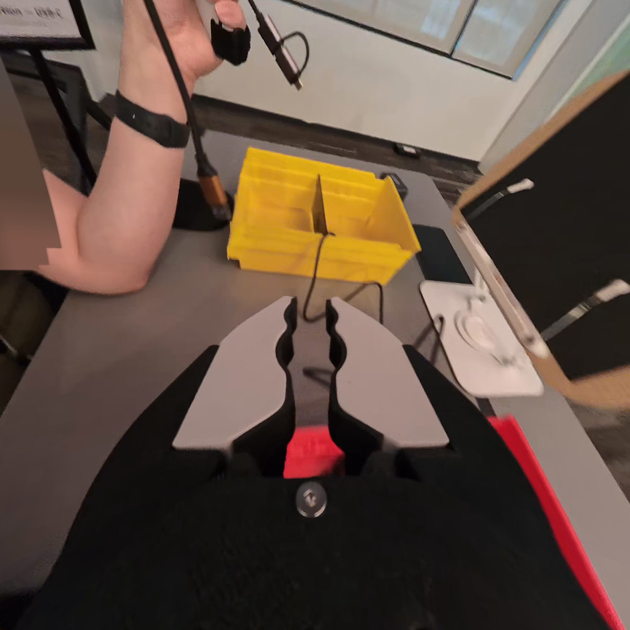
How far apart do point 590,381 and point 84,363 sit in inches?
21.36

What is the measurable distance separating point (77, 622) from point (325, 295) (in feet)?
1.40

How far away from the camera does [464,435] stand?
6.5cm

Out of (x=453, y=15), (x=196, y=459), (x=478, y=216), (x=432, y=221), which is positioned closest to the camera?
(x=196, y=459)

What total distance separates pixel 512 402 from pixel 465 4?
10.666 feet

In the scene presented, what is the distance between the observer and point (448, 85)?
247.4 cm

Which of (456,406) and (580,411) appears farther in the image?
(580,411)

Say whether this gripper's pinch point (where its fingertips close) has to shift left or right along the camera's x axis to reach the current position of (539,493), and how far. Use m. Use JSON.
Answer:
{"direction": "right", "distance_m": 0.214}

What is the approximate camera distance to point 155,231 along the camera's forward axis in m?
0.32

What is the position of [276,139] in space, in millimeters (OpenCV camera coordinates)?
(-341, -1540, 2321)

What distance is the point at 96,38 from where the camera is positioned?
1842 mm

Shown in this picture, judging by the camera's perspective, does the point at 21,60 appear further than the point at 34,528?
Yes

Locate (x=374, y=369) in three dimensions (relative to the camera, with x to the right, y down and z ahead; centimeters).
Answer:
(1.9, 1.8, 8.5)

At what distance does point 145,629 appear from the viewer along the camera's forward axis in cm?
3.7

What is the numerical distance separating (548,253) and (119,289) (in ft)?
1.76

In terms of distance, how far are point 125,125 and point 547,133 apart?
19.87 inches

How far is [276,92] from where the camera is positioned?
2.38 meters

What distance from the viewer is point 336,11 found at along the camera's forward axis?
207.4 cm

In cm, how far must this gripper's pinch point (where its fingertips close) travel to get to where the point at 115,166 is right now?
27.9

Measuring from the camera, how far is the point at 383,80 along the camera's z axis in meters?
2.40

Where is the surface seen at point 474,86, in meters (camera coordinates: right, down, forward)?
(1.519, -2.167, 2.510)

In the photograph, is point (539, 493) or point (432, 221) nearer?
point (539, 493)

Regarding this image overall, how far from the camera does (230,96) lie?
7.766ft

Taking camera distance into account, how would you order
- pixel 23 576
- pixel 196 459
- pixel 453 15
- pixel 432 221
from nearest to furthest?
pixel 196 459 → pixel 23 576 → pixel 432 221 → pixel 453 15

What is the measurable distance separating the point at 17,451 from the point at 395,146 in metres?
3.36

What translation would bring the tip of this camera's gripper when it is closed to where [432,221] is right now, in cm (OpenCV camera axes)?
(30.2, -23.3, 53.1)

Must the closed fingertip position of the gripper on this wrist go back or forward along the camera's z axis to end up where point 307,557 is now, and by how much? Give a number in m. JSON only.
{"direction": "back", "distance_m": 0.102}
